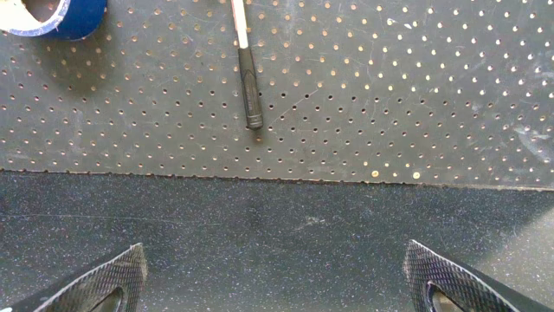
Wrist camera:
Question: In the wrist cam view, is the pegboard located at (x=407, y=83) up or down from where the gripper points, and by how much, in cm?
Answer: up by 0.1

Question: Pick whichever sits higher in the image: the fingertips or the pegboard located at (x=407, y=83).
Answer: the pegboard located at (x=407, y=83)

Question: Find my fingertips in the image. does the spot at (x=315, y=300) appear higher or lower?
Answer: lower

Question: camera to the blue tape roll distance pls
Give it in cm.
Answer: 24.5

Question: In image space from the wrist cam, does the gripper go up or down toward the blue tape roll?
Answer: up

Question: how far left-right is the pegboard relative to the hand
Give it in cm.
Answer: right by 13.6

